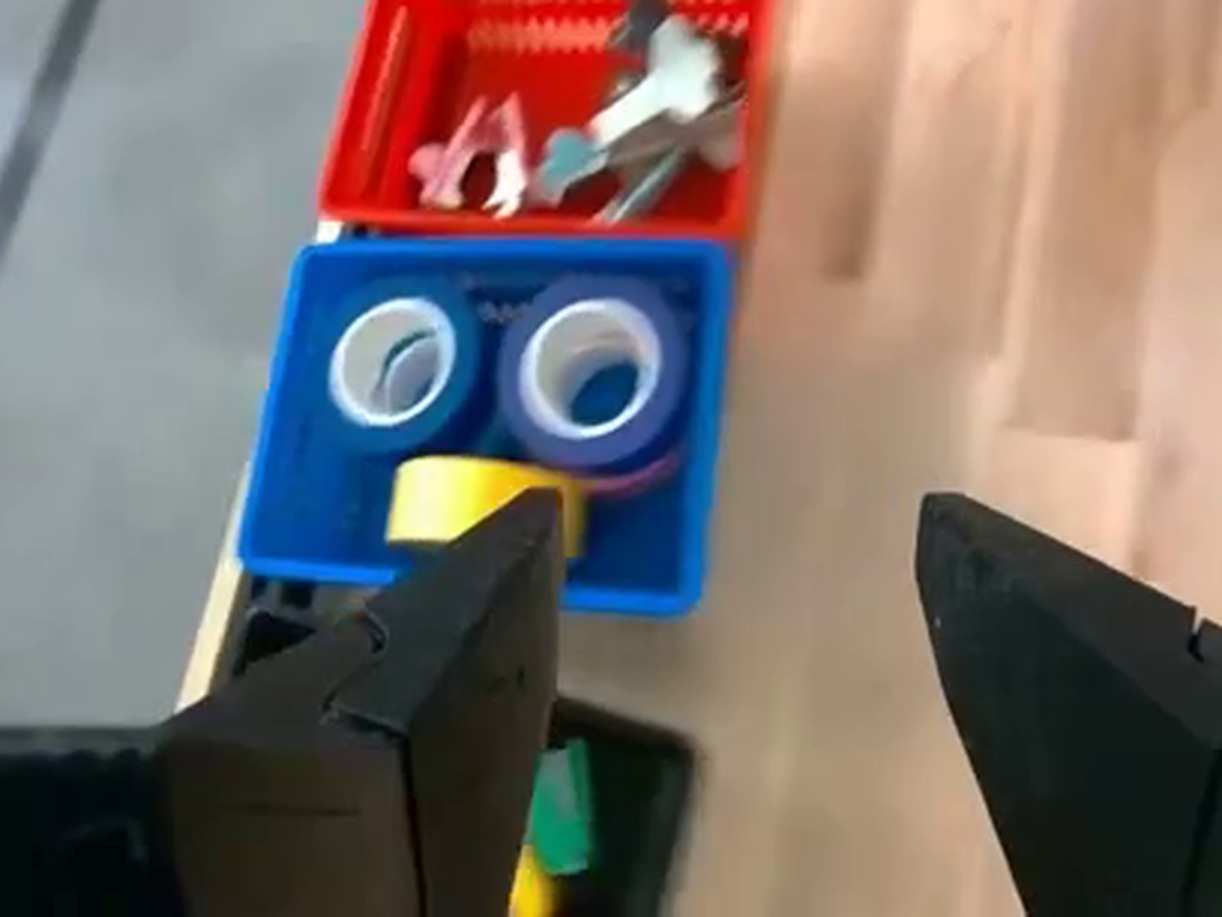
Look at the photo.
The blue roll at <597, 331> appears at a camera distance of 30.9 centimetres.
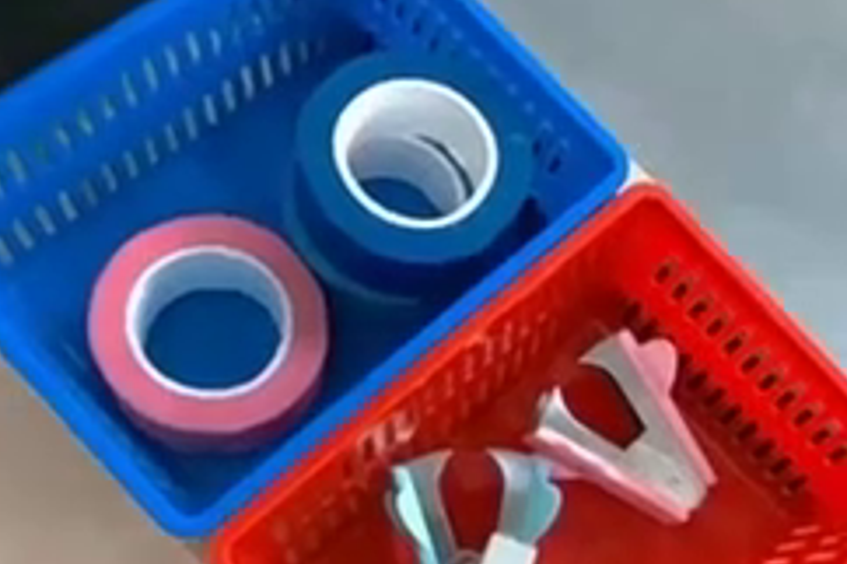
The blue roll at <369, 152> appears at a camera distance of 31.0 centimetres.
